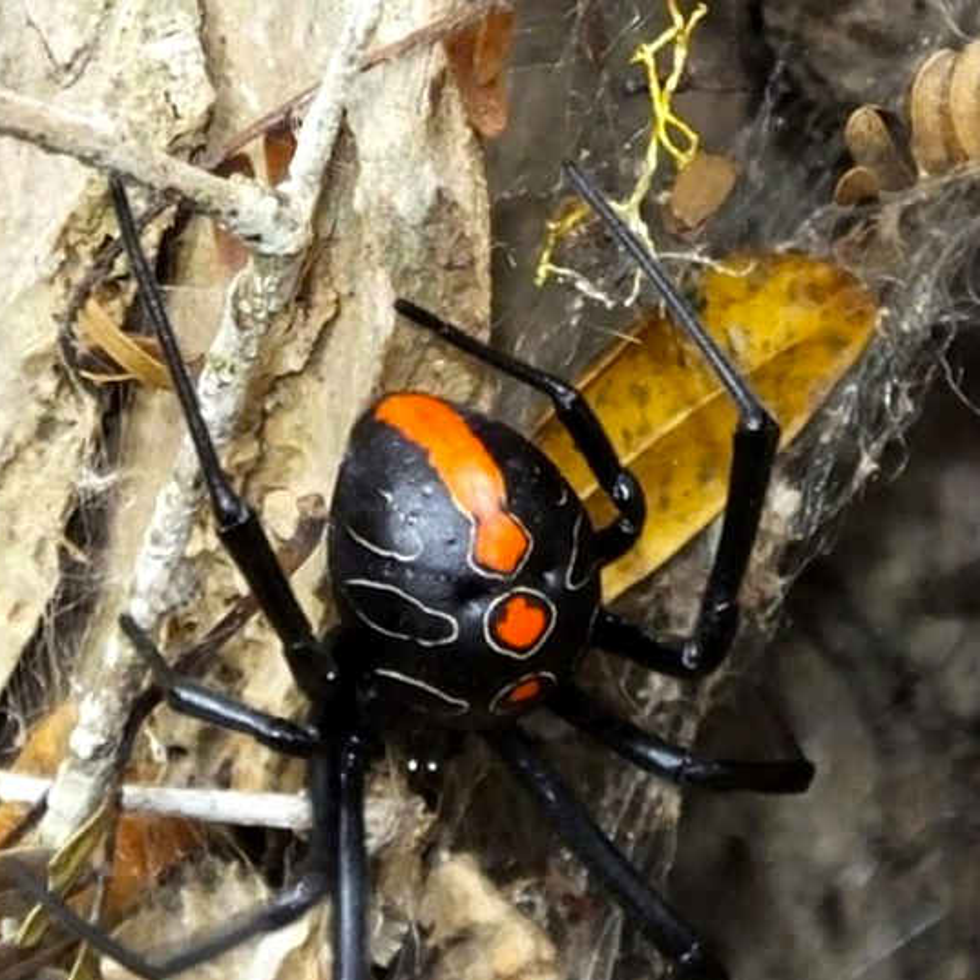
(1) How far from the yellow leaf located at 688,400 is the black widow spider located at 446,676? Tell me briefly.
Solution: Approximately 0.5 inches.
